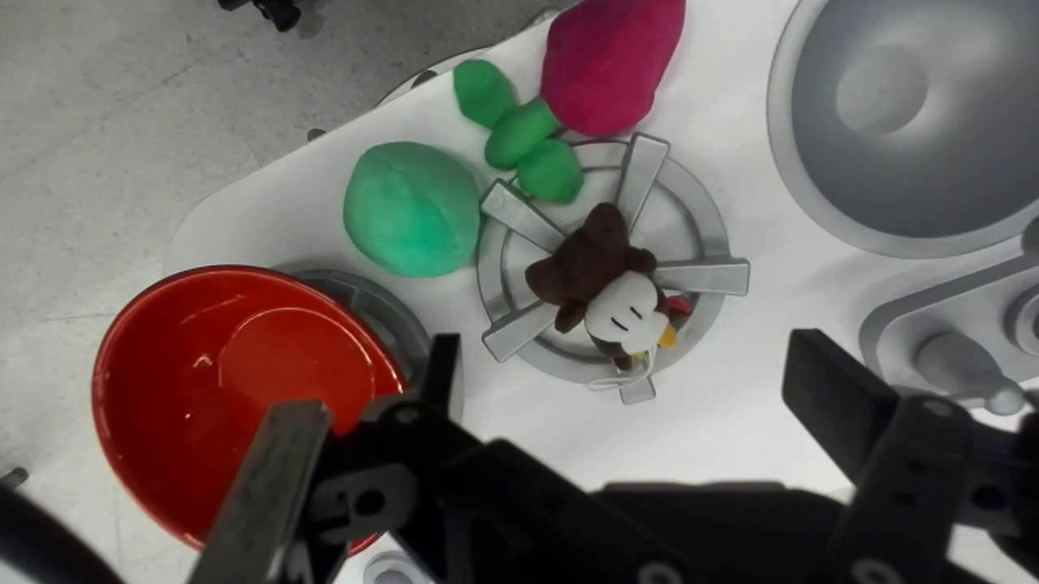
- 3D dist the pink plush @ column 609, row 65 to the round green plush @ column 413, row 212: 10.9cm
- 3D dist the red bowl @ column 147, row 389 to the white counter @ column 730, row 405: 31.8cm
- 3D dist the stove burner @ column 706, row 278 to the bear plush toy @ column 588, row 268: 6.5cm
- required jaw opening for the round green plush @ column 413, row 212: 6.6cm
